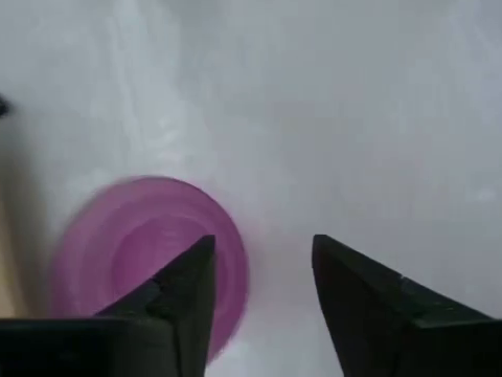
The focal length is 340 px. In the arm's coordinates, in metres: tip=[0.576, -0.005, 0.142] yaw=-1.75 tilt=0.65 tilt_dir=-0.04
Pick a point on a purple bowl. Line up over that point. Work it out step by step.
Purple bowl: pixel (147, 257)
Where the gripper would land: (270, 275)
Gap right in the picture ≈ -0.088 m
Gap up in the picture ≈ 0.013 m
Picture right, in the arm's axes = (cos(yaw), sin(yaw)) = (cos(-1.75), sin(-1.75)) = (-0.178, -0.984)
Picture up, in the arm's axes = (-sin(yaw), cos(yaw)) = (0.984, -0.178)
Move = gap right × picture right + gap up × picture up = -0.088 × (-0.178, -0.984) + 0.013 × (0.984, -0.178) = (0.028, 0.084) m
New position = tip + move = (0.576, -0.005) + (0.028, 0.084) = (0.604, 0.079) m
Length of the move = √(0.028² + 0.084²) = 0.089 m
Lined up to begin with (within 0.02 m)? 0.089 ≥ 0.02, so no
